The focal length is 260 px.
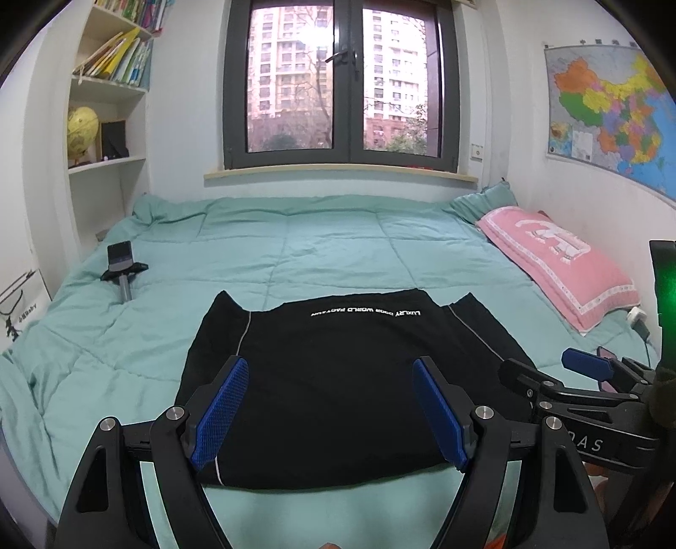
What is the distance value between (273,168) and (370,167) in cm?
43.1

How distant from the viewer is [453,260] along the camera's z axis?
747mm

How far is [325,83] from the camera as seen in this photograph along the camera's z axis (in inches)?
38.98

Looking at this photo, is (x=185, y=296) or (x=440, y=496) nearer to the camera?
(x=440, y=496)

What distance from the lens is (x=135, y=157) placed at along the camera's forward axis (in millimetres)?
879

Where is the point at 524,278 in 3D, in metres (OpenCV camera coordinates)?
(0.580, -0.031, 0.637)

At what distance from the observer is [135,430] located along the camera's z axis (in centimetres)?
5.6

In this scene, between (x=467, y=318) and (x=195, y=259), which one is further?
(x=195, y=259)

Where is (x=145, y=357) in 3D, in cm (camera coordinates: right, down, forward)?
(-33.4, 12.1, 36.3)

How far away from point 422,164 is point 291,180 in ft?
2.166

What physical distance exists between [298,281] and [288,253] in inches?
6.54

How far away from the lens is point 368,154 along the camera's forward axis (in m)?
1.153

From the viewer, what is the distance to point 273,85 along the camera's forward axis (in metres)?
0.975

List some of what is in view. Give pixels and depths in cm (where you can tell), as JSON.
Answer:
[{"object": "dark-framed window", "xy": [342, 80]}, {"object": "mint-green quilted bed cover", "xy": [295, 250], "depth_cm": 77.0}, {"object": "tripod stand", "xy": [122, 264], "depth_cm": 52.6}]

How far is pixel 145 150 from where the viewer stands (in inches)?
36.65

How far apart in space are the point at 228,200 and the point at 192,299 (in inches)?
27.52

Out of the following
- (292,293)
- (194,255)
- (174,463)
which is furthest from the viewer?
(194,255)

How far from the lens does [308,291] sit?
1.883ft
